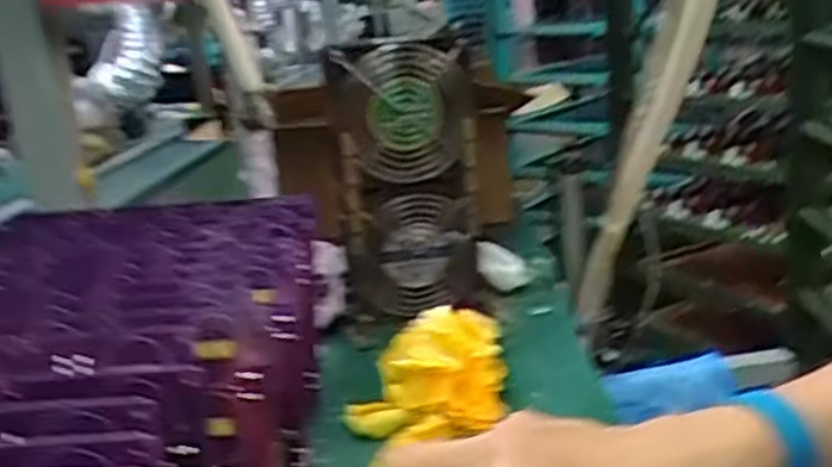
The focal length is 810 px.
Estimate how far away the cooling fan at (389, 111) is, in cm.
67.4
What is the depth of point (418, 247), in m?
0.707
